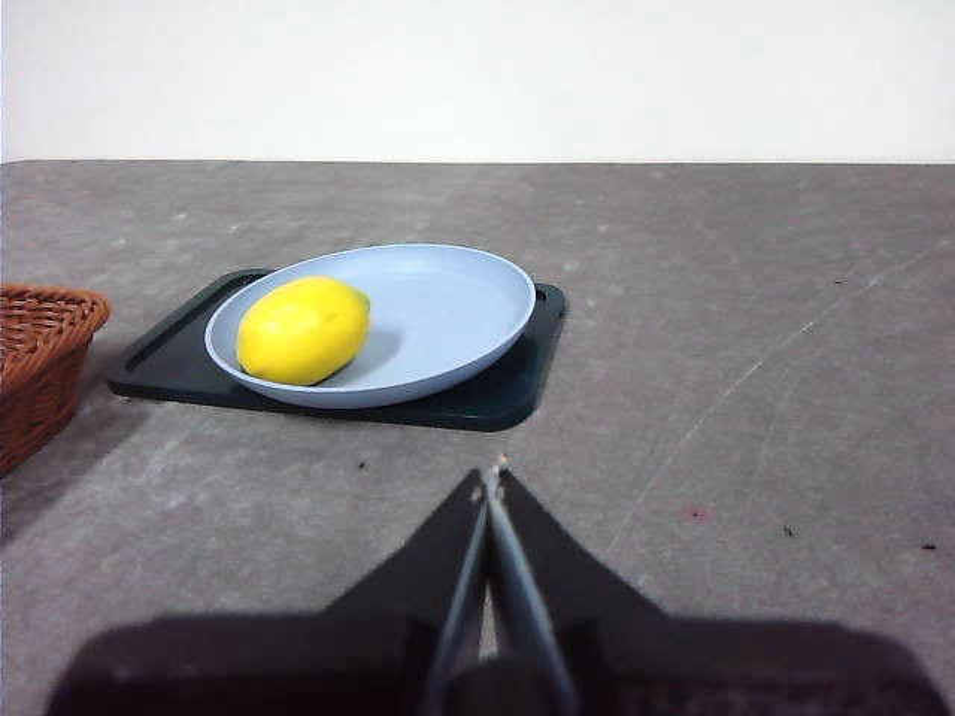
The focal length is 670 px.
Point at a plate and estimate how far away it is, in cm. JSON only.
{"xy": [452, 306], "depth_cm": 45.0}
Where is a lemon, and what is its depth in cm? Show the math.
Position in the image: (306, 327)
Edges: (239, 330), (366, 330)
Apparent size = 366 - 239 = 127 px
Actual size ≈ 6.6 cm
Depth = focal length × actual size / apparent size = 670 × 6.6 / 127 = 34.8 cm
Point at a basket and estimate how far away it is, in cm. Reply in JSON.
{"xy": [45, 387], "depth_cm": 34.3}
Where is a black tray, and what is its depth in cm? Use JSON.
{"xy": [167, 366], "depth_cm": 41.8}
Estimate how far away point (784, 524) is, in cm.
28.4
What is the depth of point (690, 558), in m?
0.27
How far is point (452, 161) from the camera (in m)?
0.79
